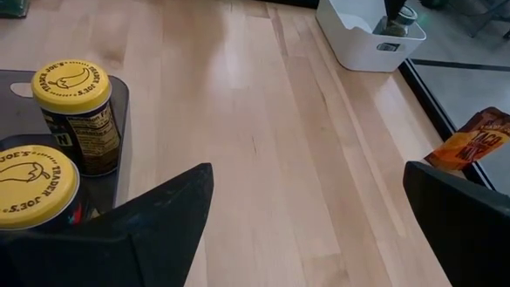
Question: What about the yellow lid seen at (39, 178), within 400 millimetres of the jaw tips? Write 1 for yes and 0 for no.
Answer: 1

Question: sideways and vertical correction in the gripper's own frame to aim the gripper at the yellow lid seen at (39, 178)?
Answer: 149 millimetres to the left and 28 millimetres down

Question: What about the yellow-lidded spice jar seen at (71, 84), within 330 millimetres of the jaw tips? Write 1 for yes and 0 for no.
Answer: 1

